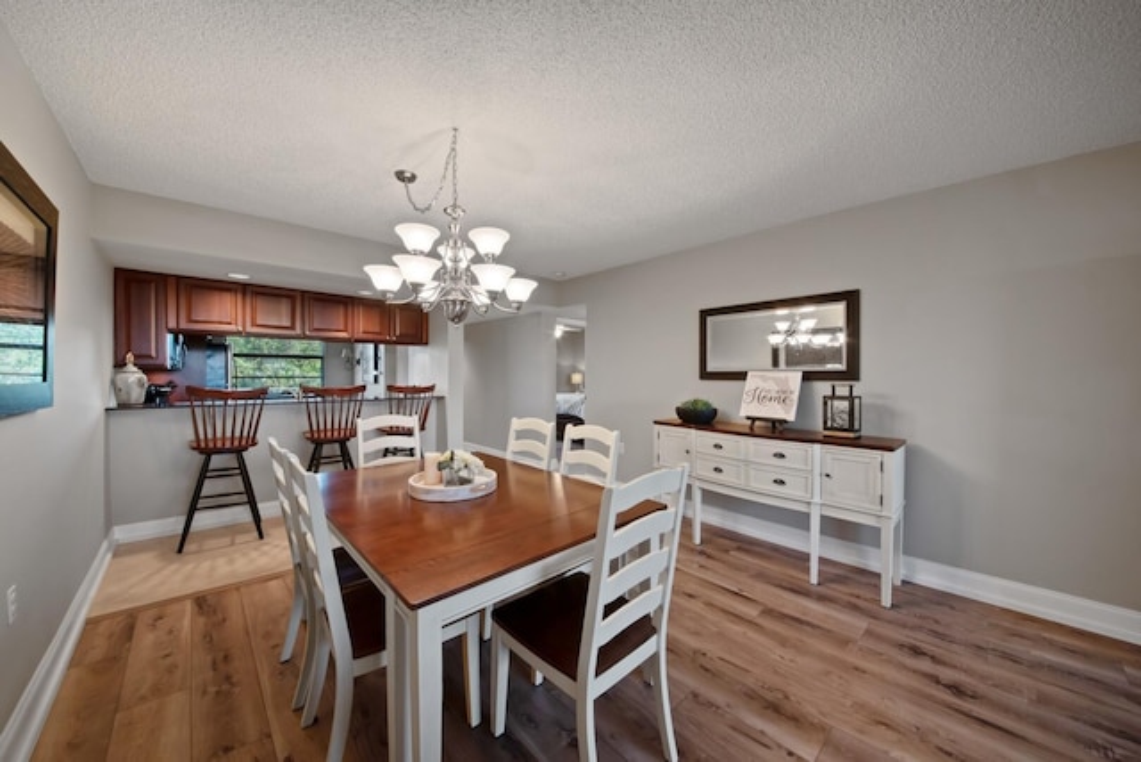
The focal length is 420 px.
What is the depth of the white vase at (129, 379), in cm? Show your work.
Edge pixels: (131, 351), (131, 406)
Physical size ≈ 39.8 cm
Size in pixels = 406 - 351 = 55 px
Distance = focal length × physical size / size in pixels = 420 × 39.8 / 55 = 303.9 cm
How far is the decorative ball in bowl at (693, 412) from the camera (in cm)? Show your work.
Edge pixels: (674, 412), (717, 412)
Physical size ≈ 31.6 cm
Size in pixels = 717 - 674 = 43 px
Distance = focal length × physical size / size in pixels = 420 × 31.6 / 43 = 308.7 cm
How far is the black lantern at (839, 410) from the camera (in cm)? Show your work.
Edge pixels: (849, 384), (848, 436)
Physical size ≈ 32.0 cm
Size in pixels = √((849 - 848)² + (436 - 384)²) = 52 px
Distance = focal length × physical size / size in pixels = 420 × 32.0 / 52 = 258.5 cm
